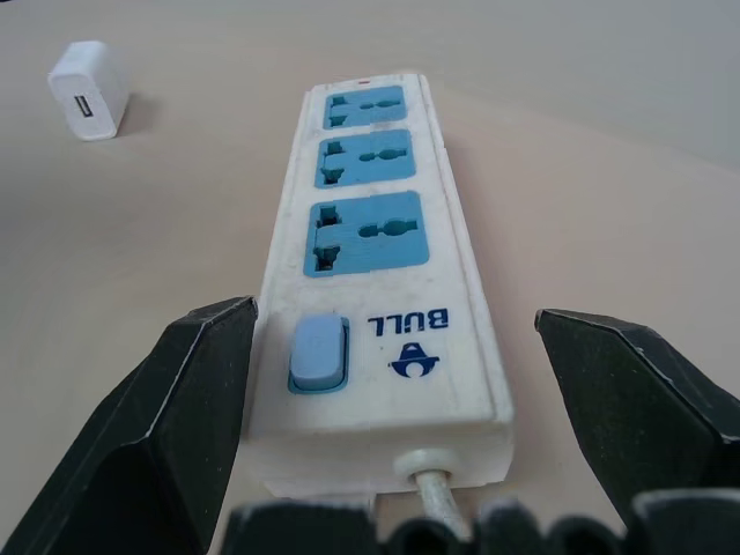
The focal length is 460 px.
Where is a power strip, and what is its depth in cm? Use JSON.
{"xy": [376, 279], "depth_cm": 11.5}
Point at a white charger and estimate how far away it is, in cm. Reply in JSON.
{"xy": [88, 75], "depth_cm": 22.3}
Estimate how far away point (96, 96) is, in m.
0.231
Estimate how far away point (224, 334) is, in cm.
8.3
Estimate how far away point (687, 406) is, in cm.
6.1
